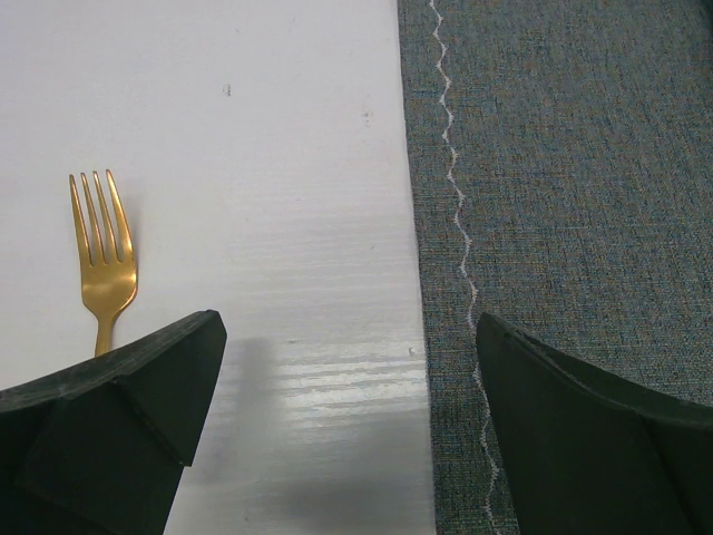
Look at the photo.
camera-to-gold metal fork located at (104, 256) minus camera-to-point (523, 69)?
approximately -1.4 in
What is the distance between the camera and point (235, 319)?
approximately 7.2 in
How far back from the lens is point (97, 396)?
approximately 3.2 in
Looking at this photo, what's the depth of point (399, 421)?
approximately 6.6 in
